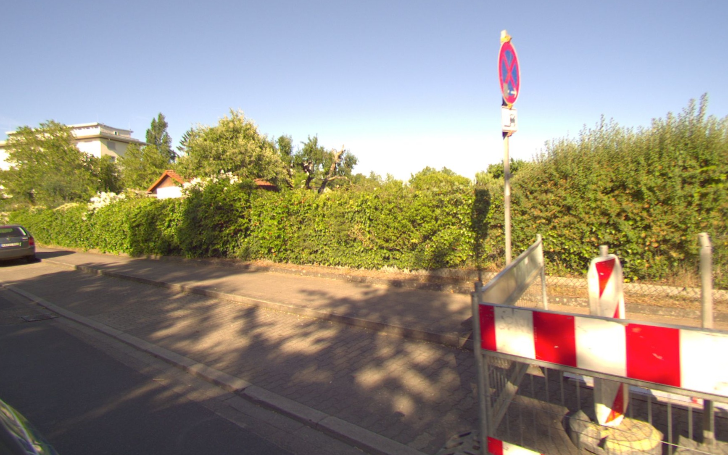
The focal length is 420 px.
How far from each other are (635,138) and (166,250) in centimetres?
1250

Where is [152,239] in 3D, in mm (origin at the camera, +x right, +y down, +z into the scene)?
(-6706, 369, 13156)

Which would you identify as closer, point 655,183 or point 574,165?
point 655,183

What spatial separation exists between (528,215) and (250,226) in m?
6.75

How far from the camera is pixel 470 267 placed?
22.8 feet

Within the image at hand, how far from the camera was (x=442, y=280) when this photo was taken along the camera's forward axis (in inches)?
274

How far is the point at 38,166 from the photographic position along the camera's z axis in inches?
2231

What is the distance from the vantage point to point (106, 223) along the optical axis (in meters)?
15.3

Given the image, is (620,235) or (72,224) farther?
(72,224)

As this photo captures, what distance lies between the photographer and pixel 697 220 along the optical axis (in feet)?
16.1

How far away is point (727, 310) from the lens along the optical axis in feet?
15.2

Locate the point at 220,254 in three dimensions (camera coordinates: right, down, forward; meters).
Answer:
(-3.92, 0.71, 11.32)

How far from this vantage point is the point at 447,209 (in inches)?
279

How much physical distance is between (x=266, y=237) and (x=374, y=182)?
3.24 metres

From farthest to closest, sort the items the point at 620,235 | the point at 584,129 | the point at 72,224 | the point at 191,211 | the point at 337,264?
the point at 72,224, the point at 191,211, the point at 337,264, the point at 584,129, the point at 620,235

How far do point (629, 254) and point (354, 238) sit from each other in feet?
15.0

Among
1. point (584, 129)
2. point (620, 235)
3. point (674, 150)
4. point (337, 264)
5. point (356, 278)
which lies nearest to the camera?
point (674, 150)

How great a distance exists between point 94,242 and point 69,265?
4260 mm

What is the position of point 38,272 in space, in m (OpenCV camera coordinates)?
(-10.26, 1.39, 12.96)

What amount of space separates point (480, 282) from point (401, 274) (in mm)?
1544

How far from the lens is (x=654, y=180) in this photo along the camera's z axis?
508 cm

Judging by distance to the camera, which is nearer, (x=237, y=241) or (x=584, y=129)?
(x=584, y=129)

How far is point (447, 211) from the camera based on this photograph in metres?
7.31
